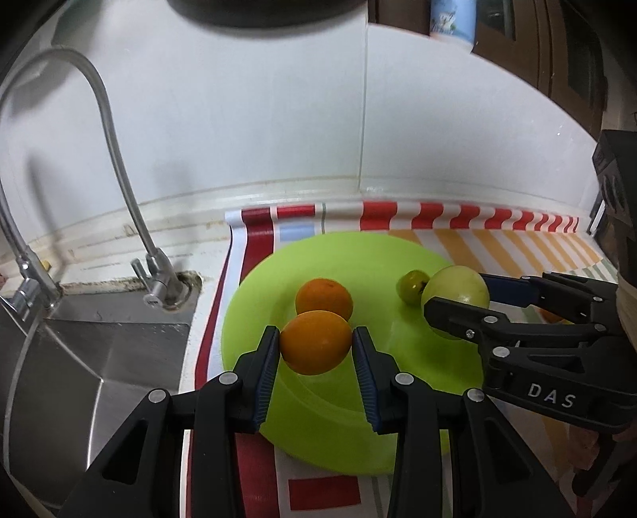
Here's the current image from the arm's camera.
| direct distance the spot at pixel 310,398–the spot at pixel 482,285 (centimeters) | 13.0 |
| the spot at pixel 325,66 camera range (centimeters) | 17.7 |
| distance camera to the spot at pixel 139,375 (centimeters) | 17.0 |
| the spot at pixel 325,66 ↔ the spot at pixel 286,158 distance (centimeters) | 11.1 |
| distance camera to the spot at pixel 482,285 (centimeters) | 12.8 |
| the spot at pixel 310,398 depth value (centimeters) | 14.1 |
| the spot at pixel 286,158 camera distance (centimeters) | 24.4 |
